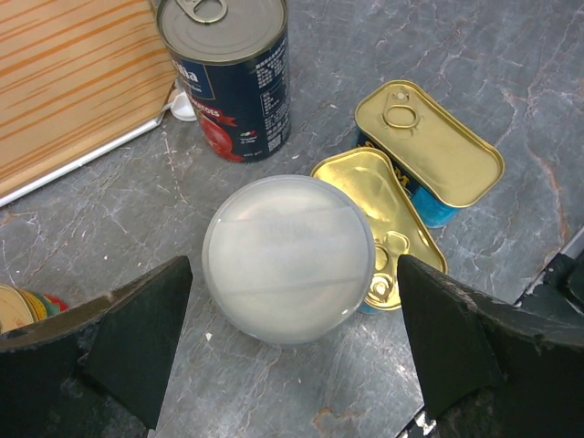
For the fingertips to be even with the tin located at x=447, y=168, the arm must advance 8.8 cm.
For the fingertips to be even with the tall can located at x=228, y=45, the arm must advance 11.5 cm.
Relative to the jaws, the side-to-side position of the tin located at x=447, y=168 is 9.9 cm right.
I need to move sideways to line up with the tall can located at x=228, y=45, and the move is 3.4 cm left.
